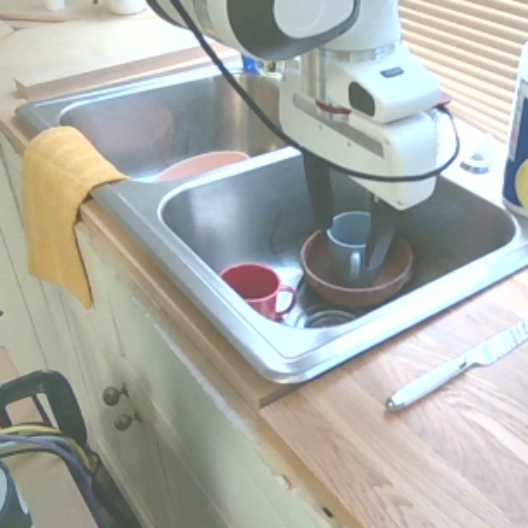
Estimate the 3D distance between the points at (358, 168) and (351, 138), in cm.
2.7
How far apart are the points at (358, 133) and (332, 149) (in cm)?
4.6
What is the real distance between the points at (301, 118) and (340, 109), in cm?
8.6
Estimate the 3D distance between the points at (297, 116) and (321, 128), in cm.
4.2
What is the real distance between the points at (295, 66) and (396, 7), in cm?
13.3
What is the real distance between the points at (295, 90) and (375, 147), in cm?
12.4
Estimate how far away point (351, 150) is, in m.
0.61
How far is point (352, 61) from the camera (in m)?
0.55
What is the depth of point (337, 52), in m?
0.55
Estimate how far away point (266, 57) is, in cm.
48.8
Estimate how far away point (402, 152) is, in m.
0.55
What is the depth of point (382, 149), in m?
0.58
